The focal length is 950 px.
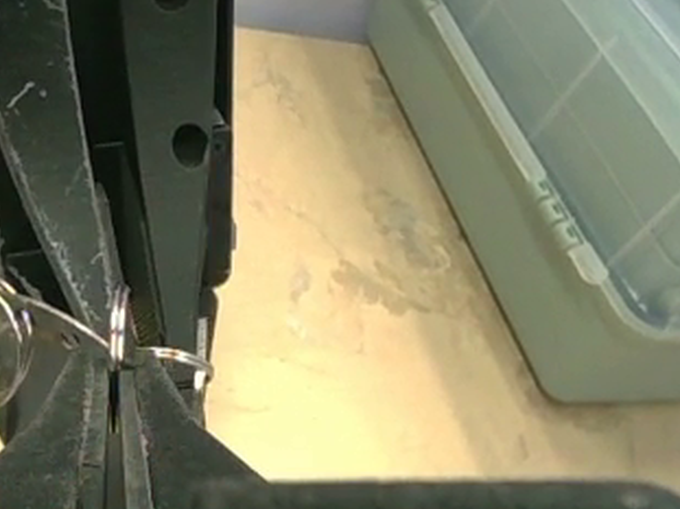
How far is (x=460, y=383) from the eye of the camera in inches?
26.74

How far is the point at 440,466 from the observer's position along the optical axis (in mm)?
627

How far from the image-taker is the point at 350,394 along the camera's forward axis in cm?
63.4

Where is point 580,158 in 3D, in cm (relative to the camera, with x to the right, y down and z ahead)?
(14.9, -6.3, 65.3)

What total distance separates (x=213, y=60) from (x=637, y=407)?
59.6 cm

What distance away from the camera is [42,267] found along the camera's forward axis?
0.20m

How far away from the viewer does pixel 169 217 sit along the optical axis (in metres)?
0.20

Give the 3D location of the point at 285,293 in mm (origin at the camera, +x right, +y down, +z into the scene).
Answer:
(-40, 27, 669)

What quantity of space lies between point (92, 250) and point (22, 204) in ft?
0.07

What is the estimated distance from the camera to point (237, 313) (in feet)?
2.09

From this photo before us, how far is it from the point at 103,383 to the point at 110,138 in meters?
0.10

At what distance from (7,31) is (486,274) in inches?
23.50

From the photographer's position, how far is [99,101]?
19.8 cm

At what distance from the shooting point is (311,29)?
0.90m

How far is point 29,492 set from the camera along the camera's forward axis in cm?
8.0

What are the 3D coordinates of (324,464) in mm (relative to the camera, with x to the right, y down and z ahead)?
(-13, 124, 591)

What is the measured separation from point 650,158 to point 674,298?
0.08 m
